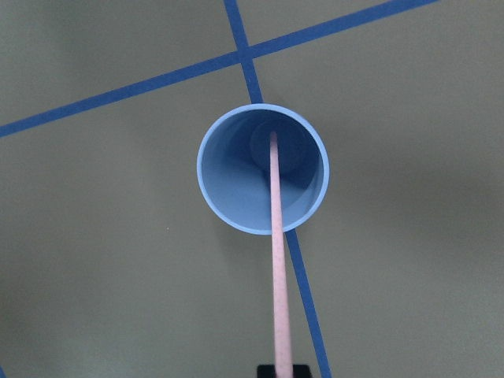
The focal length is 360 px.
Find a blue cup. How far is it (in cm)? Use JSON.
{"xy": [233, 155], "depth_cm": 28.1}
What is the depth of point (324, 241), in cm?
33.1
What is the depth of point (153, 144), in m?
0.337
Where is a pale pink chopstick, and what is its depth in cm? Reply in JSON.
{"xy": [280, 303], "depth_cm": 15.3}
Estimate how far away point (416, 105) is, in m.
0.288
